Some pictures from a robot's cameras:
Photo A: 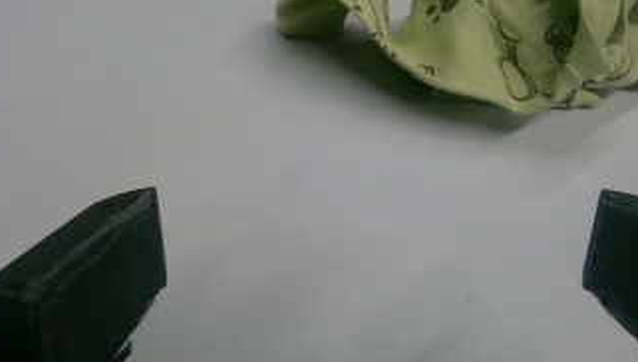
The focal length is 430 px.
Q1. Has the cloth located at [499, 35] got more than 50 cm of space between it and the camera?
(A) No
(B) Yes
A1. (A) No

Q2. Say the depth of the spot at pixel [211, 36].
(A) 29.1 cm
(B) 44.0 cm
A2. (A) 29.1 cm

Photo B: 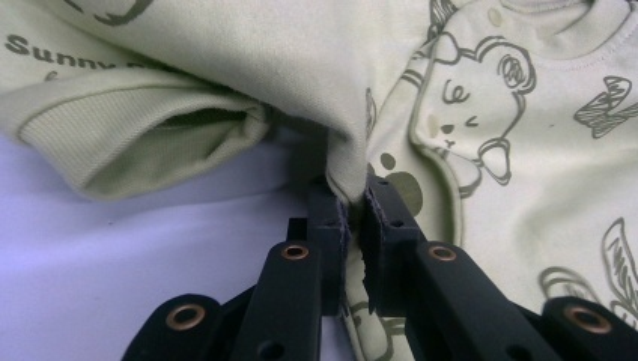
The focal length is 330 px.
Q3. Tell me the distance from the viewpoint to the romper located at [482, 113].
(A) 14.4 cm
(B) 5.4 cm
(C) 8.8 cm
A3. (A) 14.4 cm

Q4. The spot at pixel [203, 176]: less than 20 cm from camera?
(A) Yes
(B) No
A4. (A) Yes

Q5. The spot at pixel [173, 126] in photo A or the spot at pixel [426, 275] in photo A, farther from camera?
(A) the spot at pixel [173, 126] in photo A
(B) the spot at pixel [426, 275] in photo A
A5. (A) the spot at pixel [173, 126] in photo A

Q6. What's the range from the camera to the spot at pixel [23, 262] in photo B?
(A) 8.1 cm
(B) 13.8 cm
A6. (A) 8.1 cm

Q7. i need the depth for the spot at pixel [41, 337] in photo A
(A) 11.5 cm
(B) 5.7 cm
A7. (B) 5.7 cm

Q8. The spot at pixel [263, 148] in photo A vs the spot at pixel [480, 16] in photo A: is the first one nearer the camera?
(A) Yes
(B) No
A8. (A) Yes

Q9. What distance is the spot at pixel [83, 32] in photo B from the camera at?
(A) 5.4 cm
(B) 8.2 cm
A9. (B) 8.2 cm

